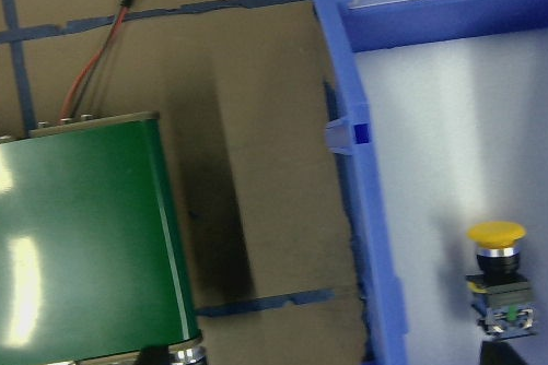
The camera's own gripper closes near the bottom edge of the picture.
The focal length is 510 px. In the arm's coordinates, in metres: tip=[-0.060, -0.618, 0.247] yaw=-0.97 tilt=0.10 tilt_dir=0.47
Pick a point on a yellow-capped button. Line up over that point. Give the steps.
Yellow-capped button: pixel (494, 234)
Spot straight below the gripper: (297, 246)
Gap right in the picture: about 0.136 m
Gap up in the picture: about 0.014 m
Picture right, in the arm's axes = (cos(yaw), sin(yaw)) = (cos(-0.97), sin(-0.97)) = (0.565, -0.825)
Picture up, in the arm's axes = (-sin(yaw), cos(yaw)) = (0.825, 0.565)
Move = gap right * picture right + gap up * picture up = 0.136 * (0.565, -0.825) + 0.014 * (0.825, 0.565) = (0.088, -0.104) m
New position = tip + move = (-0.060, -0.618) + (0.088, -0.104) = (0.028, -0.722) m
Length of the move = sqrt(0.088^2 + (-0.104)^2) = 0.136 m
Lined up to begin with (within 0.02 m)? 0.136 >= 0.02, so no
